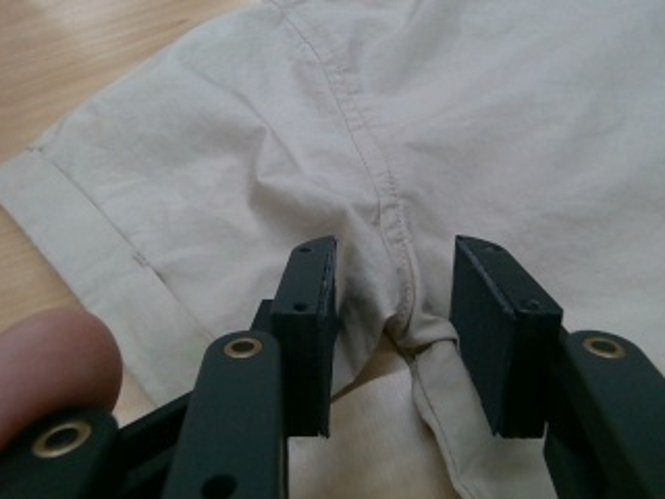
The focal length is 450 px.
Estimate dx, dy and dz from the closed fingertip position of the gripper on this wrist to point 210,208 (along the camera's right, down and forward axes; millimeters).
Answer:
(-50, -19, 17)

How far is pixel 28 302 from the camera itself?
0.13 meters

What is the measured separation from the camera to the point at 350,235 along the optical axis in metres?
0.11

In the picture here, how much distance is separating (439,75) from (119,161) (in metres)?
0.12

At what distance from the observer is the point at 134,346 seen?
10.3cm

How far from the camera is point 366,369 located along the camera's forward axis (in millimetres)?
96

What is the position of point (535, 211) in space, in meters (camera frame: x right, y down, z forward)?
(0.051, -0.010, 0.110)

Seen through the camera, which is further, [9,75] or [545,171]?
[9,75]

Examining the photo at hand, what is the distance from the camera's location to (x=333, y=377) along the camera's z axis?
0.329ft

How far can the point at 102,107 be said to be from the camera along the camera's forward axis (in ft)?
0.56

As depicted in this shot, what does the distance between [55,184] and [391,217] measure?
0.370 ft

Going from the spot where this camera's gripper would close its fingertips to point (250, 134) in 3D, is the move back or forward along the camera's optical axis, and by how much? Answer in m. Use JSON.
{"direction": "forward", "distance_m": 0.036}

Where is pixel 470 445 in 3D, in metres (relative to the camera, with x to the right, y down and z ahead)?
(0.025, 0.036, 0.081)

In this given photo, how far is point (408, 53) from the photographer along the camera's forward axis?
0.545 feet

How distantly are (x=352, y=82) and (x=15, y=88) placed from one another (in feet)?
0.46

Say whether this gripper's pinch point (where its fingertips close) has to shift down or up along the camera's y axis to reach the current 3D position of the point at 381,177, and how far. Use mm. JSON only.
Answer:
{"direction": "up", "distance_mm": 28}

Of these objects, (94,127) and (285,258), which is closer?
(285,258)

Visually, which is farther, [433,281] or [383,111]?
[383,111]

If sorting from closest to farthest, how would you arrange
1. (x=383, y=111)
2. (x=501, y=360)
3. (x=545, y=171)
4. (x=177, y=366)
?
(x=501, y=360), (x=177, y=366), (x=545, y=171), (x=383, y=111)

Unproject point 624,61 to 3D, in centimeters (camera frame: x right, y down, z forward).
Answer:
(10.1, -6.5, 15.0)

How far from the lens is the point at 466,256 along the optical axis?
0.290 feet

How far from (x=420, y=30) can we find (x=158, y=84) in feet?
0.33

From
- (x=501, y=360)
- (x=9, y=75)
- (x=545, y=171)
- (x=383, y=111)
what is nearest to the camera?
(x=501, y=360)

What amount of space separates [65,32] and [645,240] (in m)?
0.24

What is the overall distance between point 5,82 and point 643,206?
239 mm

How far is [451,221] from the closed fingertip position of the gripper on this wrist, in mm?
21

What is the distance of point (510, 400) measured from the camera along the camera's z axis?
72mm
